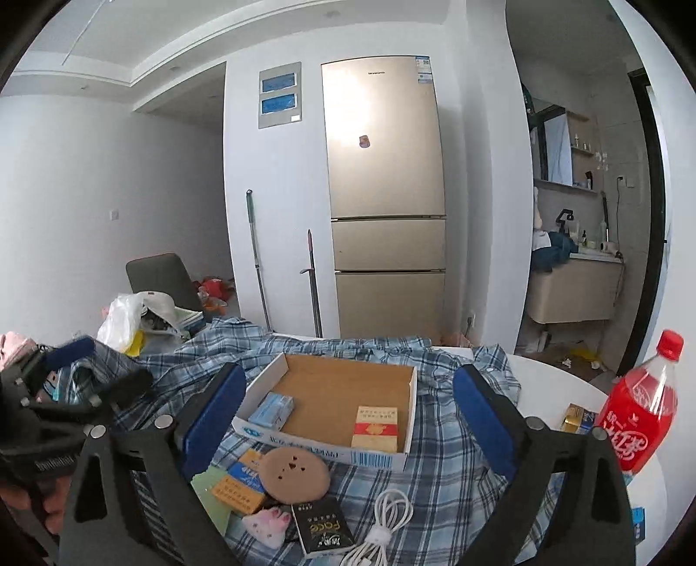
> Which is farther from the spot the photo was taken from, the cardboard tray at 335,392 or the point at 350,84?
point at 350,84
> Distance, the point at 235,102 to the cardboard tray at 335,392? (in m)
2.096
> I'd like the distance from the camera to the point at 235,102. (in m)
1.514
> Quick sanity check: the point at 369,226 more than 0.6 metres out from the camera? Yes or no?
yes
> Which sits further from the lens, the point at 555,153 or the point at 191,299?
point at 555,153
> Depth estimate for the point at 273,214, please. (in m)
1.753
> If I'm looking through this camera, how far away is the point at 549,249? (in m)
1.076
